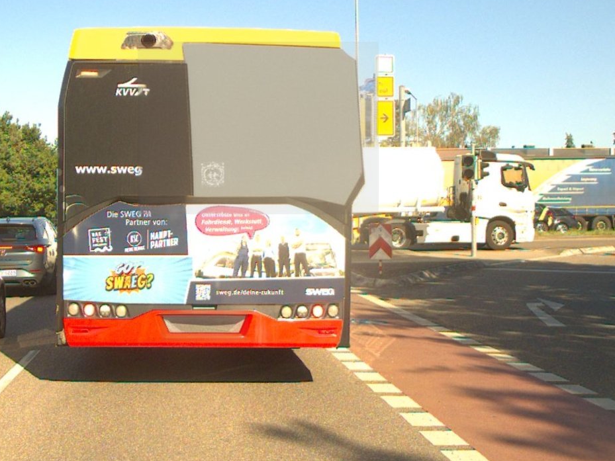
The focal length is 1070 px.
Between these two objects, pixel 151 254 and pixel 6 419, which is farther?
pixel 151 254

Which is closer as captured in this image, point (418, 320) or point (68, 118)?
point (68, 118)

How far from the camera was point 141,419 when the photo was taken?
793 centimetres

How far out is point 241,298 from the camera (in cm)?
903

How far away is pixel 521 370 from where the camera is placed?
1081 cm

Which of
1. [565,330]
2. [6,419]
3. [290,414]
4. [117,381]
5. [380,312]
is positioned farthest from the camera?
[380,312]

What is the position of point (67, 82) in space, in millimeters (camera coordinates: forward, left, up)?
(8868, 2023, 1194)

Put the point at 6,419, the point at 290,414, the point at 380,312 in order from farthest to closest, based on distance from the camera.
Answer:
1. the point at 380,312
2. the point at 290,414
3. the point at 6,419

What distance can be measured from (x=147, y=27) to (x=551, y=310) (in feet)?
34.7

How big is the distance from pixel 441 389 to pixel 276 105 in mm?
2799

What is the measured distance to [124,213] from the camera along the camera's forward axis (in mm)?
8939

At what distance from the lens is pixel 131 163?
352 inches

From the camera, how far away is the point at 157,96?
29.3 feet

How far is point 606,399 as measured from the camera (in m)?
9.30

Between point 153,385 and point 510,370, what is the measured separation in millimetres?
3706

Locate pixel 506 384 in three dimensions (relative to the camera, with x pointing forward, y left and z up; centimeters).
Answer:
(994, -180, -134)

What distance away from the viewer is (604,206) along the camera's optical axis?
5623 centimetres

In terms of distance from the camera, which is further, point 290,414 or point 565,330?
point 565,330

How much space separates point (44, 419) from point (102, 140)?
7.62 ft

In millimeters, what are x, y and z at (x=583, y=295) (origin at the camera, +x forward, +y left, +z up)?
(20519, -5131, -1150)

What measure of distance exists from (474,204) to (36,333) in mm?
25967

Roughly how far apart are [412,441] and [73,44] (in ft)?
13.8

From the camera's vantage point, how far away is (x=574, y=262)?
1208 inches
